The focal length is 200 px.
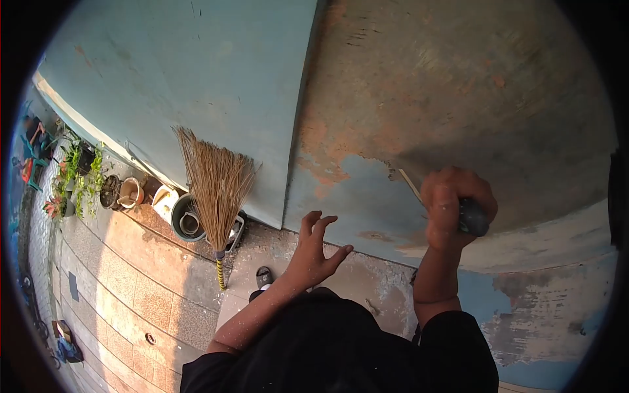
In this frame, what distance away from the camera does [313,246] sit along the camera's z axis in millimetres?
359

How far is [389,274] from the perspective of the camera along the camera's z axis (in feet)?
5.07

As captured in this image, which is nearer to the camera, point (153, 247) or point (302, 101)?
point (302, 101)

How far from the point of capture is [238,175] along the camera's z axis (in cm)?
49.0

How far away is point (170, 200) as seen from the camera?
131.1 cm

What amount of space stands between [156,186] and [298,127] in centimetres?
169.9

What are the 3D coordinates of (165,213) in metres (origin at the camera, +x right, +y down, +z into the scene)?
(-1.216, 0.116, 1.289)

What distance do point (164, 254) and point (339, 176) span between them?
4.975 ft

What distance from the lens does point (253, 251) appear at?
137.2 centimetres

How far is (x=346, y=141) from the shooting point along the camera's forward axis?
0.32 m

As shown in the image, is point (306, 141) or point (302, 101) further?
point (306, 141)

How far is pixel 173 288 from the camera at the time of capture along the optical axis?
3.813 feet

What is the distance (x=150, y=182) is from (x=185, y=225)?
64.1 centimetres

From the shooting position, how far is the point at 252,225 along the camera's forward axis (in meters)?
1.42

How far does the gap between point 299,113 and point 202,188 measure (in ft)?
1.52

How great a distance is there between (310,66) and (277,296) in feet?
1.21

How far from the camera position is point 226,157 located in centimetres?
44.5

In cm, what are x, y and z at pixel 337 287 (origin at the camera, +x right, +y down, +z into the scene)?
(16.0, 67.9, 143.4)

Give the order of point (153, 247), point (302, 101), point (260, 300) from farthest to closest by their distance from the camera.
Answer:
point (153, 247) > point (260, 300) > point (302, 101)

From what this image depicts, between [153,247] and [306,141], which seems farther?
[153,247]

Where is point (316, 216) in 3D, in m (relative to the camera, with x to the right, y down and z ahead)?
(0.000, 0.036, 0.430)

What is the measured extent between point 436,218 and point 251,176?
440mm

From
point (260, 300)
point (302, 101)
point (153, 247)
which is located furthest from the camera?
point (153, 247)
